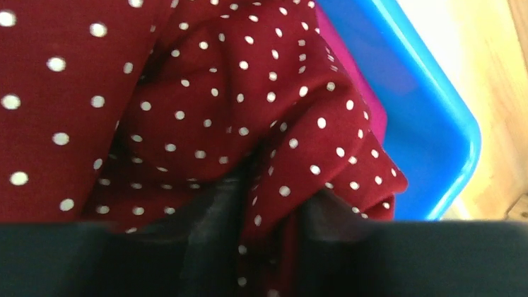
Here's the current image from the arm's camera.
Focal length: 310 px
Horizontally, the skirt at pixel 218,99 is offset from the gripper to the left.
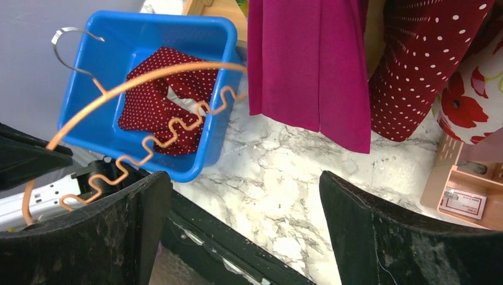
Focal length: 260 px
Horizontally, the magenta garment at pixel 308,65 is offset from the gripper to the right.
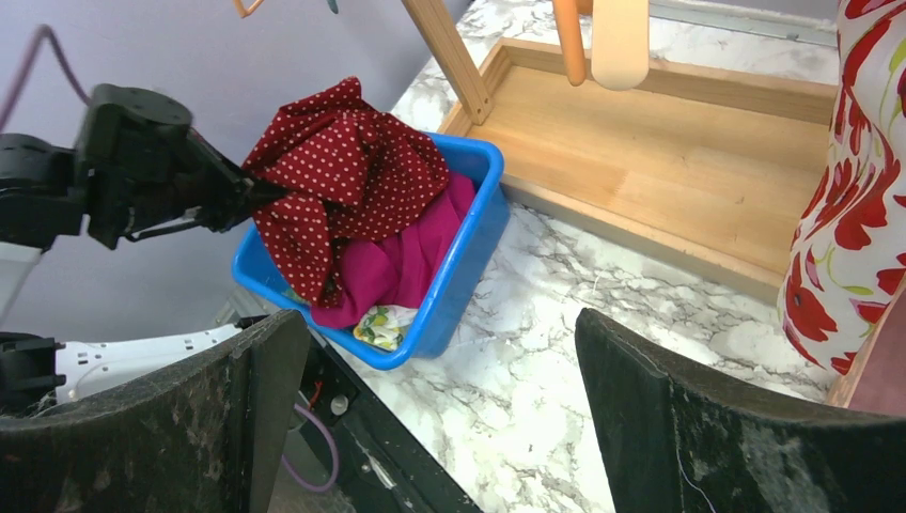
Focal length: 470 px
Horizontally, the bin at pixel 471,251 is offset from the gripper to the right.
